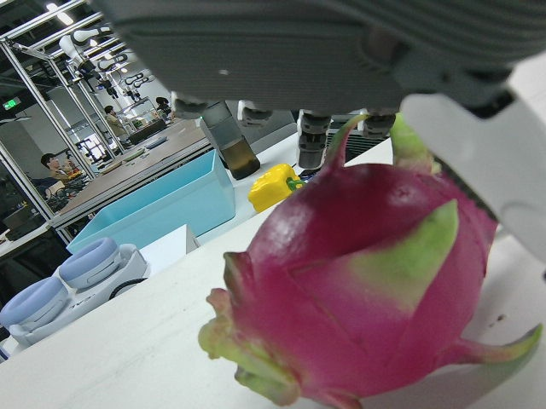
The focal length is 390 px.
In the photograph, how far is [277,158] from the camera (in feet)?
3.356

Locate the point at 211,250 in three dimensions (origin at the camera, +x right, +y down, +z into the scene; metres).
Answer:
(-0.072, 0.054, 0.448)

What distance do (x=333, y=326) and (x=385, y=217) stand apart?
40mm

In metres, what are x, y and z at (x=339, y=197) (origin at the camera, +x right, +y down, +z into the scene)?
(0.023, -0.002, 0.139)

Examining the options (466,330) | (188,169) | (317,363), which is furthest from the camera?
(188,169)

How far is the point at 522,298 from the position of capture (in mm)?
197

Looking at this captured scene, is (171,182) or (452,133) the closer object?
(452,133)

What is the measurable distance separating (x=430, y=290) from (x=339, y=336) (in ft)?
0.115

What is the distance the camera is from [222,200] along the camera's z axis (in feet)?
2.473

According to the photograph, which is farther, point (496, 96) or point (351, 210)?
point (351, 210)

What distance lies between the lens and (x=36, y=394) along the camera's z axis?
1.142 feet

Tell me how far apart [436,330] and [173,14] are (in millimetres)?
126

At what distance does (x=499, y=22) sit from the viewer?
0.062 m

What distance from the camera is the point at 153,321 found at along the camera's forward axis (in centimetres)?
36.2

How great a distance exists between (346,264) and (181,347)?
221 millimetres

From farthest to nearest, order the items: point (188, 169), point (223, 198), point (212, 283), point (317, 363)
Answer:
point (188, 169), point (223, 198), point (212, 283), point (317, 363)

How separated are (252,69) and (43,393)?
0.380 meters

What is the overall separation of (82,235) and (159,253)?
315mm

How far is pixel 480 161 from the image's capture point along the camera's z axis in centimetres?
8.4

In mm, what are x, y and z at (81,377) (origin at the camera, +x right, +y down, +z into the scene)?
(-164, 149, 335)

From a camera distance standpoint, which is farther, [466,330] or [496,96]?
[466,330]

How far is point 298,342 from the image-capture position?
0.427 ft

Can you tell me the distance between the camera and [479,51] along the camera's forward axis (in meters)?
0.066
